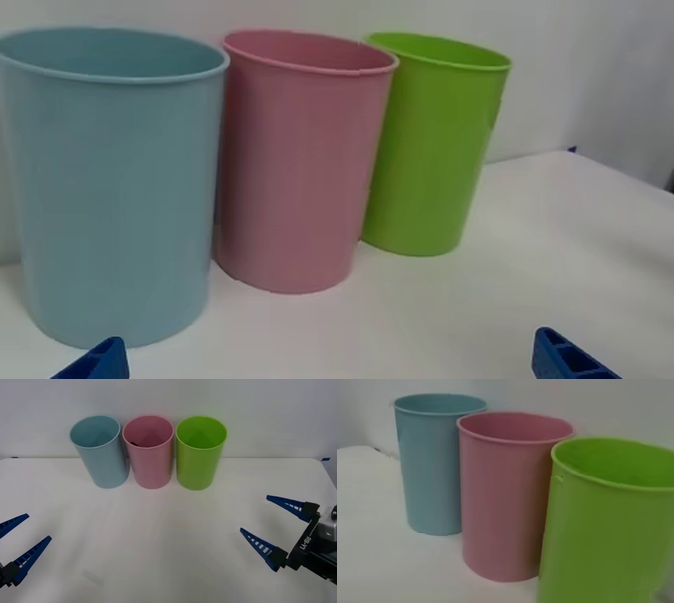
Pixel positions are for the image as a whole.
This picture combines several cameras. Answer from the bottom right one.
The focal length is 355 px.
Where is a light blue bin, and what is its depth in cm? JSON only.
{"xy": [436, 466], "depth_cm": 58.3}
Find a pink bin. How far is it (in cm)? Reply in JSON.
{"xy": [510, 497], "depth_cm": 47.5}
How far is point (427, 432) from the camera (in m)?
0.55
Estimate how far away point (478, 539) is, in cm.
53.3
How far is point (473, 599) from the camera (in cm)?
51.8
